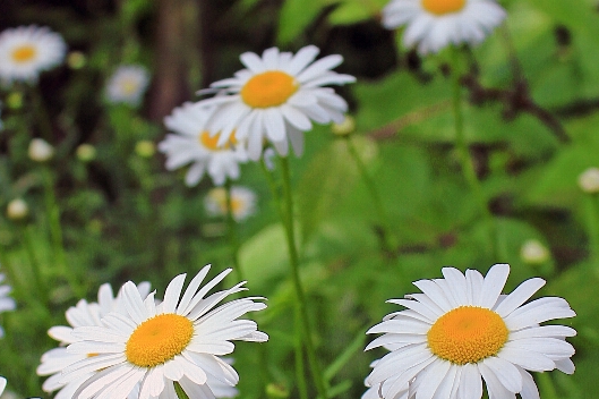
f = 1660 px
Q: how far away is the yellow disc floret at <468, 334> from the camera in this shot
[A] 37 cm
[B] 61 cm
A: A
Q: Tell me the distance from the viewpoint to the white daisy in background at <465, 350>.
[A] 200 cm
[B] 114 cm
[C] 37 cm
[D] 65 cm
A: C
Q: What is the length of the yellow disc floret at <468, 334> at its widest or tallest, whichever is longer? A rough figure will do.
A: 2 cm
